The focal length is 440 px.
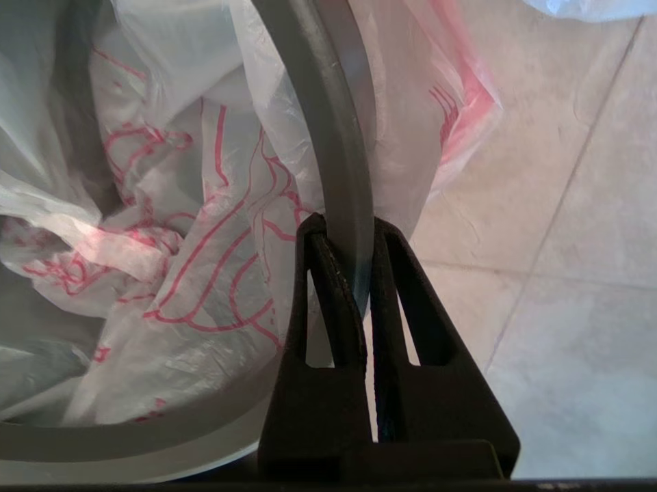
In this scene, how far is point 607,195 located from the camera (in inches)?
15.88

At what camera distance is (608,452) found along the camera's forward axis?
2.011ft

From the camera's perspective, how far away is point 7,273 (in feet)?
0.69

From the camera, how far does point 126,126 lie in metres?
0.22

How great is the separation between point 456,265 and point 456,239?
0.03m

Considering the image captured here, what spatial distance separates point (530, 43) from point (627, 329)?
0.35 meters

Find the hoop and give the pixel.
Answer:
(345, 137)

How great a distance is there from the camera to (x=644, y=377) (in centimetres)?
53.4

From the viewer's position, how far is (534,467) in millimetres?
649

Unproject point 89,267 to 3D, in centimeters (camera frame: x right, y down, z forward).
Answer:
(-12.2, 1.1, 22.0)

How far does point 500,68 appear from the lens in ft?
1.15

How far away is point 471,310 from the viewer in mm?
493

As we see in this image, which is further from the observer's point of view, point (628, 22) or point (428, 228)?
point (428, 228)

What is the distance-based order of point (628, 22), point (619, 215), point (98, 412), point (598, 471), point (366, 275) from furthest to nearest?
point (598, 471) → point (619, 215) → point (628, 22) → point (98, 412) → point (366, 275)

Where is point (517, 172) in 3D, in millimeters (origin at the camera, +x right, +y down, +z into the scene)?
(170, -66, 398)

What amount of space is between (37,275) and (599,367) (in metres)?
0.58

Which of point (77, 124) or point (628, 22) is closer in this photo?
point (77, 124)

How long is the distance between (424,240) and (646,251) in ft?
0.71
